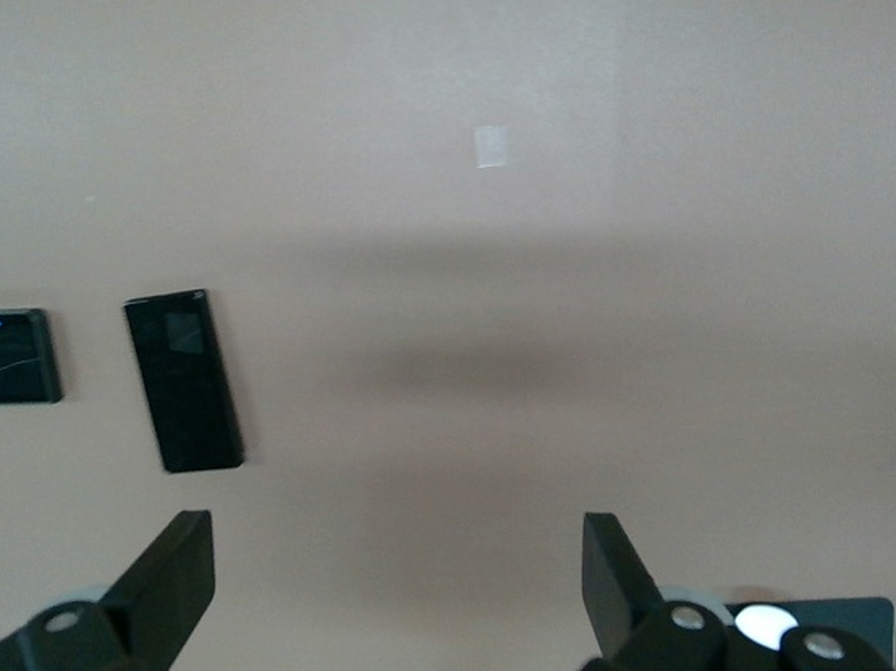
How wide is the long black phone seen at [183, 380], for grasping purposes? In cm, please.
Just about 7.3cm.
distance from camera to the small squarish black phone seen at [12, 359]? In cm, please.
About 53.2cm from the camera.
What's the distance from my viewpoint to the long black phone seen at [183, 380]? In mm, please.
Its depth is about 524mm.
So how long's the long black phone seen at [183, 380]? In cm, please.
It's 15.5cm long.
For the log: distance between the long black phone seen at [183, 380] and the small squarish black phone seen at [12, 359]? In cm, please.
Somewhere around 15.3cm.
